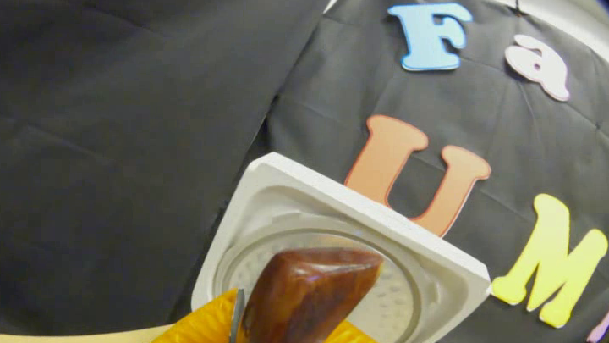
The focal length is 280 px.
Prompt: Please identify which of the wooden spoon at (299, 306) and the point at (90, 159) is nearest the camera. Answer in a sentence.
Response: Measured from the camera, the closer of the wooden spoon at (299, 306) and the point at (90, 159) is the wooden spoon at (299, 306).

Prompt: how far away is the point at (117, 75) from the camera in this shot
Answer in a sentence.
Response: The range from the camera to the point at (117, 75) is 51.1 cm.

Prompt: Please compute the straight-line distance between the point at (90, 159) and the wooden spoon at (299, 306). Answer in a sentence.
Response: Between the point at (90, 159) and the wooden spoon at (299, 306), the distance is 66.9 cm.

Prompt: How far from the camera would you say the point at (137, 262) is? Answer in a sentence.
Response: The point at (137, 262) appears at a camera distance of 56.3 cm.

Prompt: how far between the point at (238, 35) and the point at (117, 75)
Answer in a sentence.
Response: Taking depth into account, the point at (238, 35) and the point at (117, 75) are 32.5 cm apart.

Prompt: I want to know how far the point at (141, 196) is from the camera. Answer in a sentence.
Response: Along the camera's viewing axis, the point at (141, 196) is 56.1 cm out.

